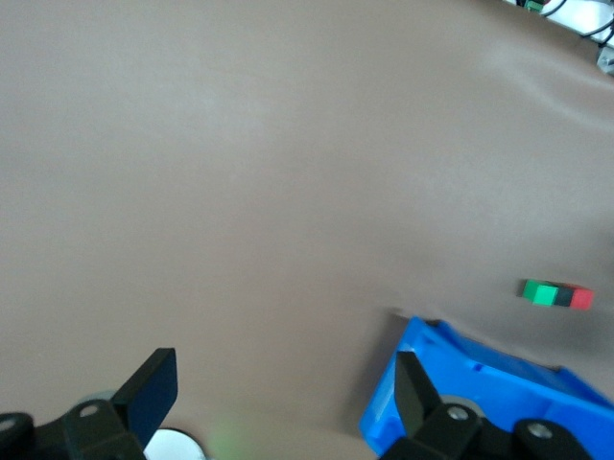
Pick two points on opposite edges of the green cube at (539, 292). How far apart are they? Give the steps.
Real span ≈ 4.3 cm
Opposite edges: (537, 304), (543, 281)
Apparent span = sqrt((543 - 537)^2 + (304 - 281)^2) = 24 px
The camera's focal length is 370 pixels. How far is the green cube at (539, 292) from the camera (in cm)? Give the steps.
Distance = focal length * real span / apparent span = 370 * 4.3 / 24 = 66.3 cm
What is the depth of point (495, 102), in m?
0.615
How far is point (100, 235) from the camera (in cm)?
65.5
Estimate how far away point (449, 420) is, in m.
0.101
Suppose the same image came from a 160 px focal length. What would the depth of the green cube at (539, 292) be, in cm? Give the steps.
Distance = focal length * real span / apparent span = 160 * 4.3 / 24 = 28.7 cm
